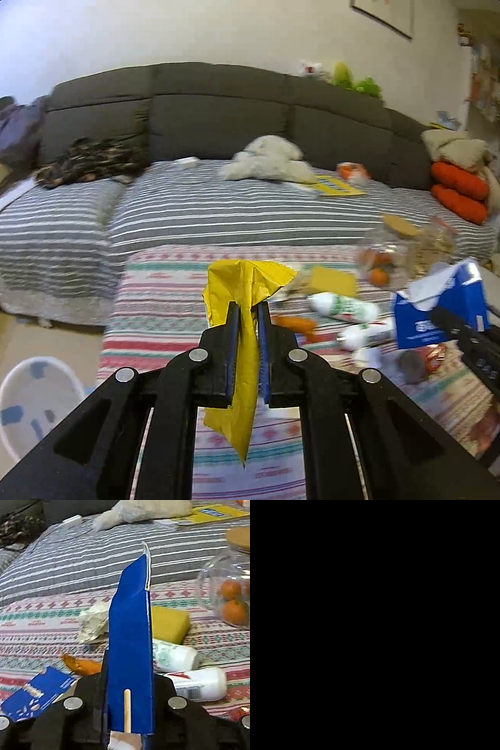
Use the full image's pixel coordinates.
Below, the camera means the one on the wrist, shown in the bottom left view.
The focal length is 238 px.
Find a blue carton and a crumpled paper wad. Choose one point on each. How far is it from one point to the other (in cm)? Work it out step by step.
Blue carton: pixel (130, 638), depth: about 8.6 cm
Crumpled paper wad: pixel (96, 621), depth: about 35.1 cm
Offset across the image: about 4.7 cm
Depth offset = 35.1 - 8.6 = 26.5 cm
Total distance = sqrt(offset across the image^2 + depth offset^2) = sqrt(4.7^2 + 26.5^2) = 26.9 cm
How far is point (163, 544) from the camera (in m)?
0.483
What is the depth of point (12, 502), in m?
0.913
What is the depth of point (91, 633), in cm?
35.6
